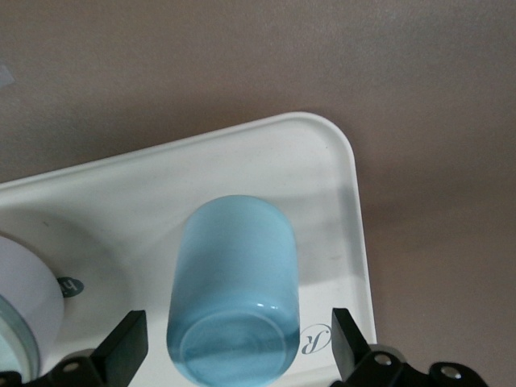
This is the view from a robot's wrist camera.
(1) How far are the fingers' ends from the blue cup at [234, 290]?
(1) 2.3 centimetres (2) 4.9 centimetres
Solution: 2
